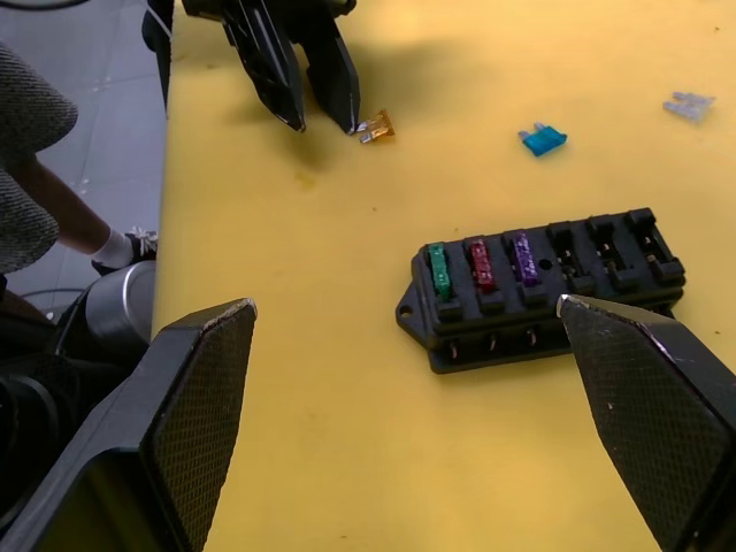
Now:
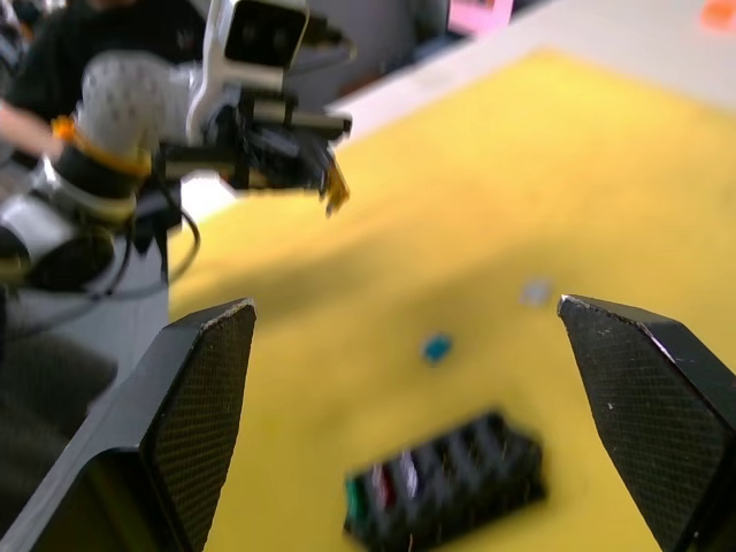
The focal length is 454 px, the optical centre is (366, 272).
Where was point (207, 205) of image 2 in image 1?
out of view
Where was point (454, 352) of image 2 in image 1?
[567, 147]
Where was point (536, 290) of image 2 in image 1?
[687, 102]
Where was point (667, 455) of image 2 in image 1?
on the gripper
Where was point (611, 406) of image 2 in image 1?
on the gripper
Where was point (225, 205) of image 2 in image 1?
out of view
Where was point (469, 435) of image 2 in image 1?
[604, 233]
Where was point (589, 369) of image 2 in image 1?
on the gripper
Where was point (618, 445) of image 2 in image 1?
on the gripper
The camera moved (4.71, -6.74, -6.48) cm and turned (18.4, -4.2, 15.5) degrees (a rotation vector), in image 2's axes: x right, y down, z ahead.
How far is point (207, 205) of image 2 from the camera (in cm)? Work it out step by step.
In image 1: out of view, so can't triangulate
Depth by eye ~ 52.1 cm
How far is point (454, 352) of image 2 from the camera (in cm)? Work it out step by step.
In image 1: (567, 147)
Lens distortion: small
Without the rotation = (567, 147) rotated by (-18.4, 4.2, -15.5) degrees = (575, 240)
Parallax in x = 575 - 454 = 121 px
Pixels from centre = 575 - 366 = 209 px
Depth = (focal length * move right - pixels from centre * move ahead) / parallax = (454 * 4.71 - 209 * (-6.48)) / 121 = (2138.34 - (-1354.32)) / 121 = 3492.66 / 121 = 28.9 cm
